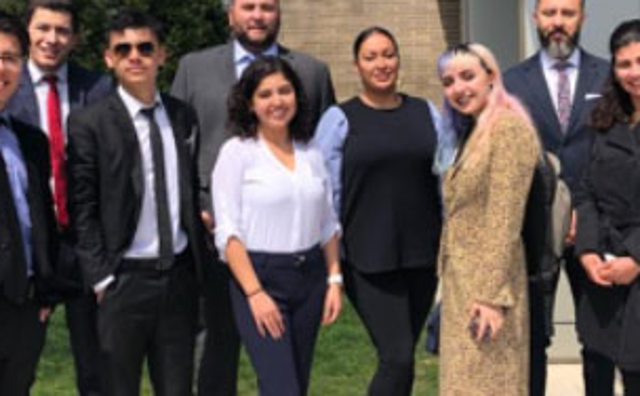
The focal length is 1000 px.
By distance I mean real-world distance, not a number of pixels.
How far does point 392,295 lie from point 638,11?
2919mm

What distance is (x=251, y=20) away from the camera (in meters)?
4.10

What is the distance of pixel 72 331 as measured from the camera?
3940mm

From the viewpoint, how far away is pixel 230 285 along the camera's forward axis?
396 centimetres

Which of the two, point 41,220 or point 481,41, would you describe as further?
point 481,41

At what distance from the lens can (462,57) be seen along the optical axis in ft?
11.3

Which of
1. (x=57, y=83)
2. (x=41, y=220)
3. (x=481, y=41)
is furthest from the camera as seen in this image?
(x=481, y=41)

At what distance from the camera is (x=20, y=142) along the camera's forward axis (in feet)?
10.7

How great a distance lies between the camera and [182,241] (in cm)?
364

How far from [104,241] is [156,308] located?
31cm

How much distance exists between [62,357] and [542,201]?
4386 mm

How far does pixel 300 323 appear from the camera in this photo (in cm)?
366

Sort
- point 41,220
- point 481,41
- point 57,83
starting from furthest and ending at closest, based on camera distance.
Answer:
point 481,41
point 57,83
point 41,220

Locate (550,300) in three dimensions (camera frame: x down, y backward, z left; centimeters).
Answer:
(43, -419, -97)

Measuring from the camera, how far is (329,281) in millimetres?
3709

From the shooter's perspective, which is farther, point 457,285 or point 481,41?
point 481,41

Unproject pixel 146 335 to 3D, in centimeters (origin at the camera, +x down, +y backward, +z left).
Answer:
(50, -364, 63)

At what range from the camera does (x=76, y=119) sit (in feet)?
11.6

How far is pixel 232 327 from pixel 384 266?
825 millimetres

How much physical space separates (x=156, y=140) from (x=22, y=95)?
2.12 ft

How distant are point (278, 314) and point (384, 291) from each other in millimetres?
516

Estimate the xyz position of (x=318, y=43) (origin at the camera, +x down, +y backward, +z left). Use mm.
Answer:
(-2588, -16584, 16)

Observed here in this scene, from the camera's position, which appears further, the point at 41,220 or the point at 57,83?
the point at 57,83
